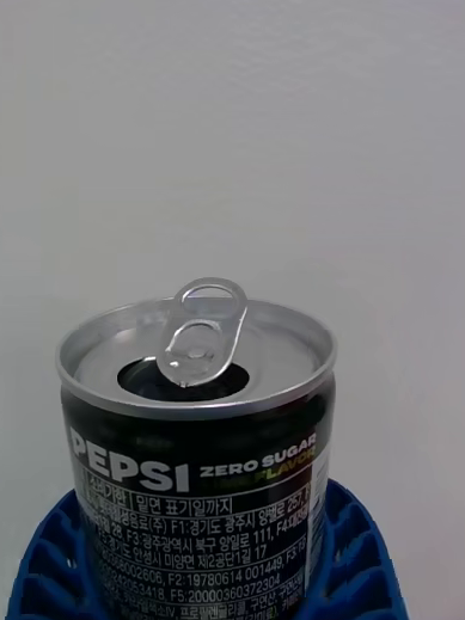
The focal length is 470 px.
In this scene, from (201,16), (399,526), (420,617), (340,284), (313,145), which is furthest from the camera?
(420,617)

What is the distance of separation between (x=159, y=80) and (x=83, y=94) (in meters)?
0.03

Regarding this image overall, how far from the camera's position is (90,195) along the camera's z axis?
0.559ft

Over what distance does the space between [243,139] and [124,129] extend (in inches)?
1.79

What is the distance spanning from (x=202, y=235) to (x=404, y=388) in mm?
143

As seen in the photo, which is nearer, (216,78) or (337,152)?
(216,78)

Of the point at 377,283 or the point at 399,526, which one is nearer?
the point at 377,283

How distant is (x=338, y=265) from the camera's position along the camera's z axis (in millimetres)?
217

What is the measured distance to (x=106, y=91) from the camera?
16.3 cm

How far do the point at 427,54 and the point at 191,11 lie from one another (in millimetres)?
102

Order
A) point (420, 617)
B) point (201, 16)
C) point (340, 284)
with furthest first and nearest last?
point (420, 617) > point (340, 284) > point (201, 16)

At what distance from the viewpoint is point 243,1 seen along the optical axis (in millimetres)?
172

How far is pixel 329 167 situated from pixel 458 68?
0.07 meters

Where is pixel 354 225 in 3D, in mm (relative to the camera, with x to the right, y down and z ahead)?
(54, -38, 213)

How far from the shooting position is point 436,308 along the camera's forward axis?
0.806ft

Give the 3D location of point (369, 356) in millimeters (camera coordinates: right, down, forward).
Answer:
(69, 24, 239)

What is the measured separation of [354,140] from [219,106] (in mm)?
61

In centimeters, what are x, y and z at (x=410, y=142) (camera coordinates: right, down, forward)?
(7.8, -7.3, 21.2)

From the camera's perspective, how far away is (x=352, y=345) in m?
0.23

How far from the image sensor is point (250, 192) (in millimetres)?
192

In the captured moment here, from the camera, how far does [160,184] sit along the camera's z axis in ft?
0.58

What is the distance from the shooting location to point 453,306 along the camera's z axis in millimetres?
249

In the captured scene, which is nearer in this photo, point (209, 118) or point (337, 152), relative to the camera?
point (209, 118)
